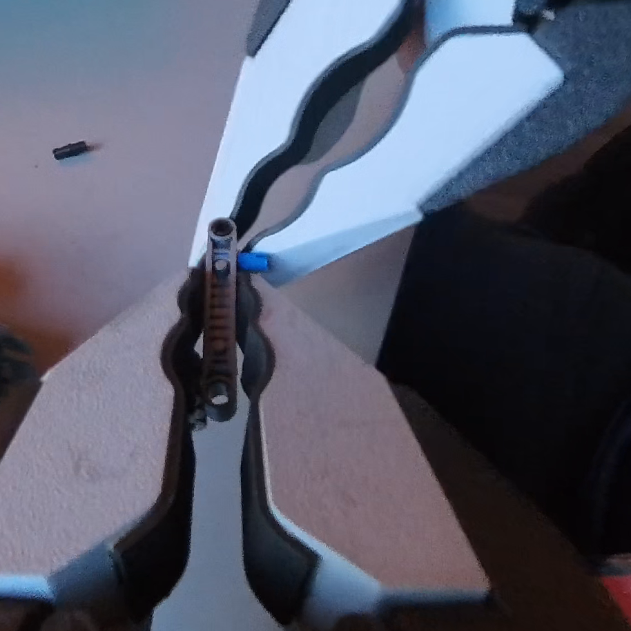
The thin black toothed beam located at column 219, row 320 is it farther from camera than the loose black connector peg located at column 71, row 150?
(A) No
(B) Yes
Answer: A
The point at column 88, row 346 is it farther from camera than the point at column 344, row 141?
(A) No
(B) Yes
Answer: A
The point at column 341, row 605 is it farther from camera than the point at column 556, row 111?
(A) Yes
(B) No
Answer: B
